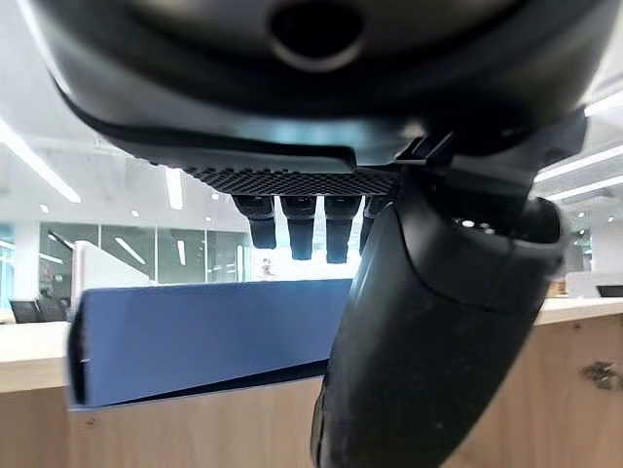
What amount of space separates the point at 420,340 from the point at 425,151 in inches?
1.50

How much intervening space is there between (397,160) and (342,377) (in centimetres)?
5.3

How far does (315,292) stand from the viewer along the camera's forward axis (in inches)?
5.64

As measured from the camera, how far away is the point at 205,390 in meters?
0.12

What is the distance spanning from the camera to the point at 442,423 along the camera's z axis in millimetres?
66

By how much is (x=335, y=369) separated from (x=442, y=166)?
55 millimetres

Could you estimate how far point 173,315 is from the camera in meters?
0.11

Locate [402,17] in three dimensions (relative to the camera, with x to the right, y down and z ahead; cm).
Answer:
(1.0, -2.9, 3.7)

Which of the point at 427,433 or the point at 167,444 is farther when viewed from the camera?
the point at 167,444

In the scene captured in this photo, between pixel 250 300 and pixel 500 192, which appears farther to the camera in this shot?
pixel 250 300

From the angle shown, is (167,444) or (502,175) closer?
(502,175)

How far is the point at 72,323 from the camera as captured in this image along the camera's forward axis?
4.28 inches

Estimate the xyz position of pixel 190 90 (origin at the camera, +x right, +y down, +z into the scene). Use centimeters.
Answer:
(-2.1, -2.4, 4.6)

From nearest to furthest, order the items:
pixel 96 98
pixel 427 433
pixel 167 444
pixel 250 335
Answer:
pixel 96 98, pixel 427 433, pixel 250 335, pixel 167 444

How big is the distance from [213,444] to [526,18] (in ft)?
1.96

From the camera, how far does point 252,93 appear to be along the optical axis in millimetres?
46

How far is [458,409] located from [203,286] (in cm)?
9.7

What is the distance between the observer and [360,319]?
6.7cm

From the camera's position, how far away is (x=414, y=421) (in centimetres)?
6.8

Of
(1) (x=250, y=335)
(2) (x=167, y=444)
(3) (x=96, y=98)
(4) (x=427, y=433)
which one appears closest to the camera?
(3) (x=96, y=98)

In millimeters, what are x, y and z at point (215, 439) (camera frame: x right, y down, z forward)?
(-178, 312, 477)

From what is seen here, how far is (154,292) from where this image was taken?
11.2 cm

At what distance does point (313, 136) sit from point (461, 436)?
7.3 cm
